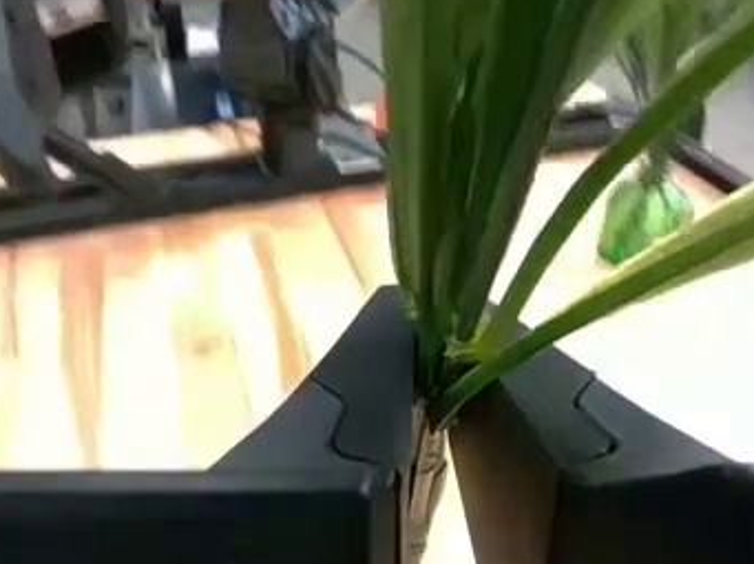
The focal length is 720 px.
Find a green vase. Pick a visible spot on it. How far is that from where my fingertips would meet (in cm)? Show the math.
Where the fingertips would meet: at (441, 321), depth: about 10.9 cm
Green vase: at (648, 204), depth: about 53.2 cm
Ahead = object depth - fingertip depth = 53.2 - 10.9 = 42.3 cm
Right of the fingertips: about 19.5 cm
Down from the fingertips: about -1.5 cm
Total distance = sqrt(ahead^2 + right^2 + down^2) = sqrt(42.3^2 + 19.5^2 + (-1.5)^2) = 46.6 cm
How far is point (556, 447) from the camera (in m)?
0.06
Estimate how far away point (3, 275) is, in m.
0.56
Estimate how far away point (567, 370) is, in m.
0.08
